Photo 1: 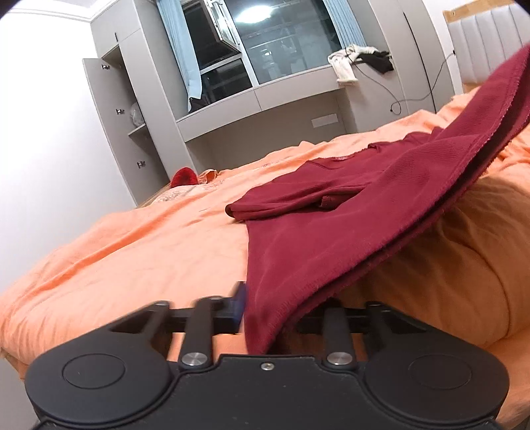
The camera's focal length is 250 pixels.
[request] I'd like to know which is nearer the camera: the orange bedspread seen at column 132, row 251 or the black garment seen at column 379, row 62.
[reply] orange bedspread
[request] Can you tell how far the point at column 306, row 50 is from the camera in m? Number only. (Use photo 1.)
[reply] 2.13
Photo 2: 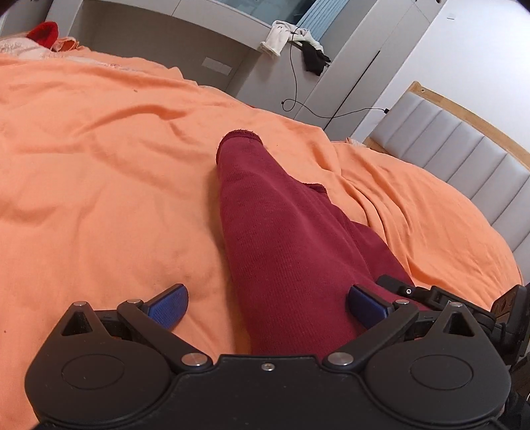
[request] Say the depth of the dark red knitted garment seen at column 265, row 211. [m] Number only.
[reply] 0.17
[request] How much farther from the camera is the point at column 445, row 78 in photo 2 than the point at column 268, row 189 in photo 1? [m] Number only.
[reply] 0.77
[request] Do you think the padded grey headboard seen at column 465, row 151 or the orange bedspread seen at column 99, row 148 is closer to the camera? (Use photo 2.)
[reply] orange bedspread
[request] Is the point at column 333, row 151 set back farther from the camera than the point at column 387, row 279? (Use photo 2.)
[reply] Yes.
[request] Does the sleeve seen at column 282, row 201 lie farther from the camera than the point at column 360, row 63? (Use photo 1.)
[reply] No.
